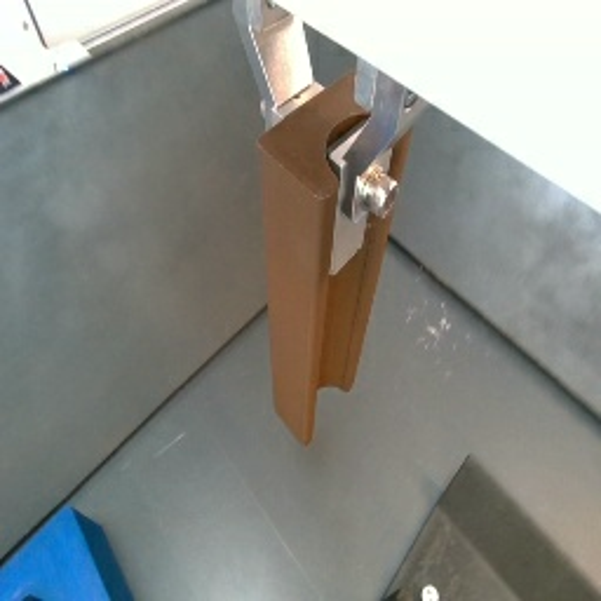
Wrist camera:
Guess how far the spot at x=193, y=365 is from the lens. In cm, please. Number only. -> 34.1
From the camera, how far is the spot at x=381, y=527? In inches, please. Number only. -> 11.3
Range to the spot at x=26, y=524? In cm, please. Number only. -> 28.1
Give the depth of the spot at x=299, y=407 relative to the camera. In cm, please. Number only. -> 20.7
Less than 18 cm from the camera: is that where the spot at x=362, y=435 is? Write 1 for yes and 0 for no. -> 0
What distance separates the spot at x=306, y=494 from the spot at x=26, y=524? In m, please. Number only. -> 0.217
